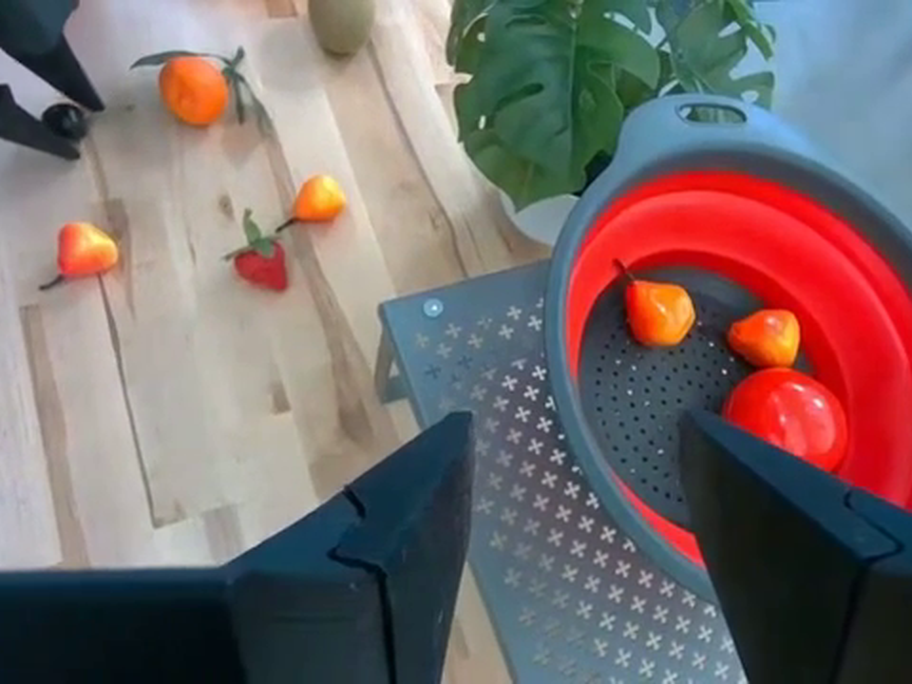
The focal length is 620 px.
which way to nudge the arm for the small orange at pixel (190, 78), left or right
left
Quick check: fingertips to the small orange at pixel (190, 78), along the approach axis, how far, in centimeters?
35.5
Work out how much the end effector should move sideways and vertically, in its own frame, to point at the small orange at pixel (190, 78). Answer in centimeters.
24.3 to the left and 7.5 up
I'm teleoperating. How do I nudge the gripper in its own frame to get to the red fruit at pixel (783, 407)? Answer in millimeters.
101 to the right, 69 down and 151 forward
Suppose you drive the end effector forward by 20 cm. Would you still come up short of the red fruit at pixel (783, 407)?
No.
